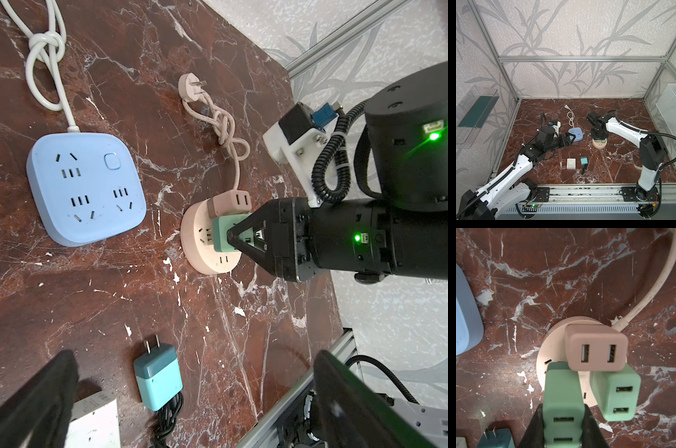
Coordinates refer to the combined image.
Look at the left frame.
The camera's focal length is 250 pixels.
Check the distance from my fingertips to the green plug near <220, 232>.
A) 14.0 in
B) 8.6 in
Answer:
B) 8.6 in
